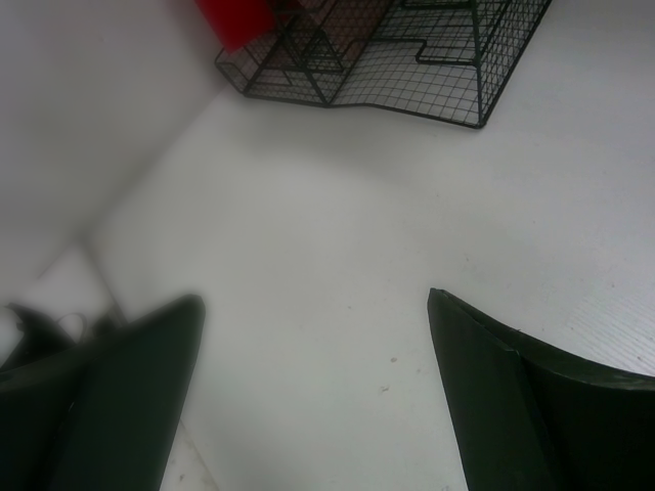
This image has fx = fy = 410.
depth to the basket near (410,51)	52.7 cm
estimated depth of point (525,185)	38.3 cm
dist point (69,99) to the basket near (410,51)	48.5 cm
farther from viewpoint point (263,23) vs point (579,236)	point (263,23)
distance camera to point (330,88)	56.1 cm
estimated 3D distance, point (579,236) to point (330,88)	37.1 cm
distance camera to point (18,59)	52.3 cm
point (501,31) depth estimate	46.8 cm
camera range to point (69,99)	57.6 cm
